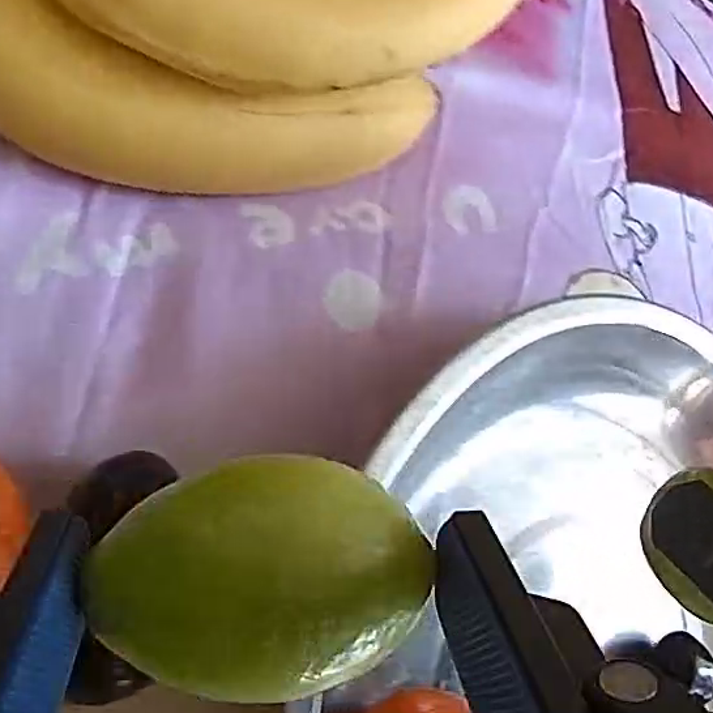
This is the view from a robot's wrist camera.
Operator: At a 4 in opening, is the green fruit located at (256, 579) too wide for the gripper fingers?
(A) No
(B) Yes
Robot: A
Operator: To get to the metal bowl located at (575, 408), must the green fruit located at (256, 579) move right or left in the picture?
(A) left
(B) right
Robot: B
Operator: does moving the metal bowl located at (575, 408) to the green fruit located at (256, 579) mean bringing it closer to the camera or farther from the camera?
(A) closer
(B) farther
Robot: A
